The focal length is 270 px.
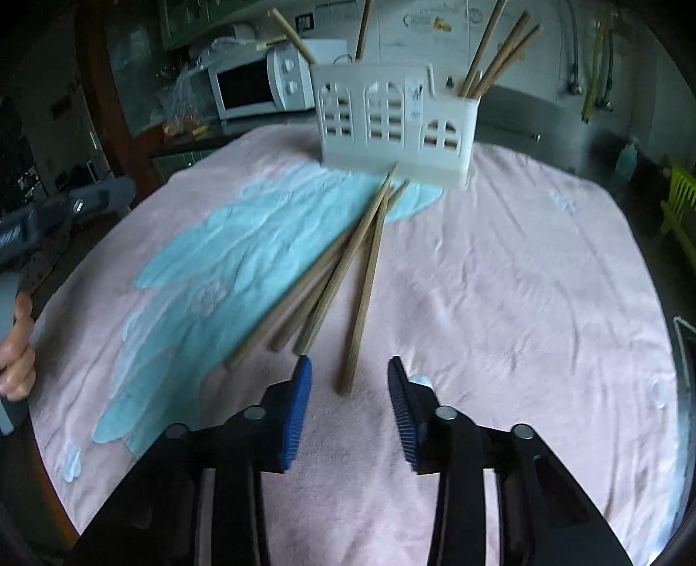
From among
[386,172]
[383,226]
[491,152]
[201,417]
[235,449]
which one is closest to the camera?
[235,449]

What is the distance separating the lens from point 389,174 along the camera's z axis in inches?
10.85

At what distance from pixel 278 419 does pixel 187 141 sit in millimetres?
1065

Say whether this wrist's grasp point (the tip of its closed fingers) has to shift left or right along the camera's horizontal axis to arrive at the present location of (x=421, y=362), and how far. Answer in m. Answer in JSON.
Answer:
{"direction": "right", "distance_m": 0.042}

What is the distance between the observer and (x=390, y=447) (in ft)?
0.394

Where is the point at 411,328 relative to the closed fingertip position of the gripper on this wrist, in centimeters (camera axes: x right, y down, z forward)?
(3.9, -1.6, 3.4)

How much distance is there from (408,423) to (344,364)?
0.079 m

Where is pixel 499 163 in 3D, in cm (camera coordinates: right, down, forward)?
(23.2, -20.2, 32.3)

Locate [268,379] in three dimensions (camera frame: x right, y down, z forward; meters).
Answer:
(-0.047, 0.049, 0.150)

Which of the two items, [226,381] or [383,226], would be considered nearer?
[226,381]

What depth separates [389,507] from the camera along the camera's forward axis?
9.9cm

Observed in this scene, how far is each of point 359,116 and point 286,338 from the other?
250 mm

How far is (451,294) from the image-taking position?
0.177 metres

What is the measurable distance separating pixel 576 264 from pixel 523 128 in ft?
2.417

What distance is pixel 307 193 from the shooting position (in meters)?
0.286

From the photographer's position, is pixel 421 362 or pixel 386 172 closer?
pixel 421 362

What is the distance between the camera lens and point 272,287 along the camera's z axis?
0.196m

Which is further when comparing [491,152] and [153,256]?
[491,152]

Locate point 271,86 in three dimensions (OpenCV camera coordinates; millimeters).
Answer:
(-231, -639, 610)

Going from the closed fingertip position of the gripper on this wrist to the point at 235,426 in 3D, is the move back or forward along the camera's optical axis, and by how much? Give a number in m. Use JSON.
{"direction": "back", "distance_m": 0.061}

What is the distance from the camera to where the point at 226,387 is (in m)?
0.148

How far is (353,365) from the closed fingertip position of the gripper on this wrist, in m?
0.022

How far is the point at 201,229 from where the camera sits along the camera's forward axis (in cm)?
26.2

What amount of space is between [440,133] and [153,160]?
49.72 inches

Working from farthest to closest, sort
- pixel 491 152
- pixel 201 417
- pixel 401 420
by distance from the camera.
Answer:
1. pixel 491 152
2. pixel 201 417
3. pixel 401 420

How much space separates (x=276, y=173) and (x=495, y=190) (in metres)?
0.285

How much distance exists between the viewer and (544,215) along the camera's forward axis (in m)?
0.236
